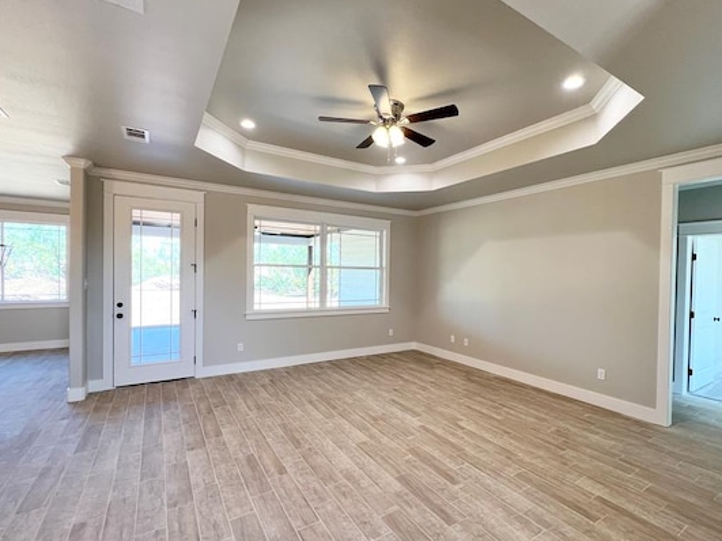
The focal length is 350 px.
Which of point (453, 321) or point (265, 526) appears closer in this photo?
point (265, 526)

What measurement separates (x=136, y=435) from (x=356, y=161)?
397cm

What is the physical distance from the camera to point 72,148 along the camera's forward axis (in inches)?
152

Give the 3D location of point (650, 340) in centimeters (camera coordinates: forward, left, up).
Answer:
(345, -306, -74)

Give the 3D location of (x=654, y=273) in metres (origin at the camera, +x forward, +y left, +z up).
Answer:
(3.44, -3.08, -0.04)

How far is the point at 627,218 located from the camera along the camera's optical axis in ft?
12.0

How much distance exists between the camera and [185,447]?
300 cm

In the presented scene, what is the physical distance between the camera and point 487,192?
507 cm

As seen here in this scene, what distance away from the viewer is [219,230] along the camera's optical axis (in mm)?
5144

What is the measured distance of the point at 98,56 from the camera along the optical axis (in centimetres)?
213

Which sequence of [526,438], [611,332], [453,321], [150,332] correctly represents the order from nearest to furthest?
[526,438], [611,332], [150,332], [453,321]

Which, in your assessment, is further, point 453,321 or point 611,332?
point 453,321

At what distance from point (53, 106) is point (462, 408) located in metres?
4.54

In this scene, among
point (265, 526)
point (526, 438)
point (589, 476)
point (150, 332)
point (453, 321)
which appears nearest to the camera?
point (265, 526)

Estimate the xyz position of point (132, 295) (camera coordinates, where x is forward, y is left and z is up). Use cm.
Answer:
(467, 289, -33)

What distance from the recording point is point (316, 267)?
5907 millimetres

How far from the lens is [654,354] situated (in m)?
3.40

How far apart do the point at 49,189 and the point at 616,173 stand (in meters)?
8.16

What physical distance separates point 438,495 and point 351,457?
79 centimetres

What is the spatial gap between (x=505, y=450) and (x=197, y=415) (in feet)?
9.86

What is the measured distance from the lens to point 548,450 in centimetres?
283

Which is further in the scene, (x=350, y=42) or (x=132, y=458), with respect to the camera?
(x=132, y=458)

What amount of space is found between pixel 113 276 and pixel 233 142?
2269 mm
